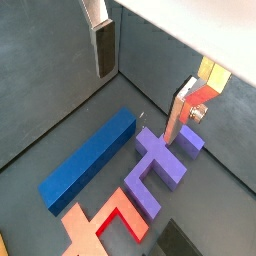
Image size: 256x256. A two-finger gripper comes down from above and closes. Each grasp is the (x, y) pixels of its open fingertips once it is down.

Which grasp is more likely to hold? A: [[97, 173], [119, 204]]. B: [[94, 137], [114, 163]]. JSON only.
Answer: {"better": "B", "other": "finger_hits_object"}

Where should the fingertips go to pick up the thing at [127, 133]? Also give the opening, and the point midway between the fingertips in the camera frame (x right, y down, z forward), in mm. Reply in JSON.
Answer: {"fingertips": [[77, 146], [108, 178]], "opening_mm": 85, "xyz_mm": [-65, 49, 308]}

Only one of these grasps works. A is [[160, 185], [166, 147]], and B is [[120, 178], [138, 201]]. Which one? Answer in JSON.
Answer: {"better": "A", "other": "finger_hits_object"}

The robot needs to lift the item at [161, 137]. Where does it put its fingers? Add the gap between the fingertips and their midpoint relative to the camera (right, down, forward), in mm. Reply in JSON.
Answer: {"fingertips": [[137, 161], [180, 191]], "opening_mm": 88, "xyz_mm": [63, 67, 297]}

